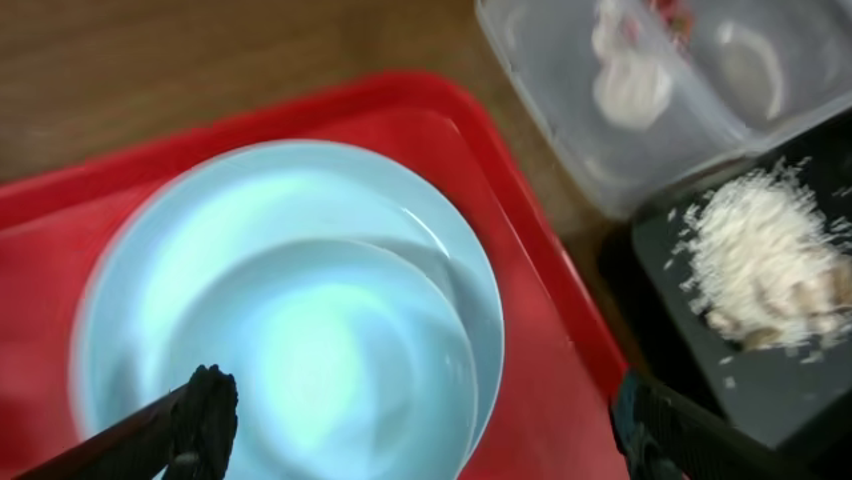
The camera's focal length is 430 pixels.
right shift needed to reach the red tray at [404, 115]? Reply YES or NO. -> NO
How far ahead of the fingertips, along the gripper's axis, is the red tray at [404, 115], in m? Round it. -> 0.19
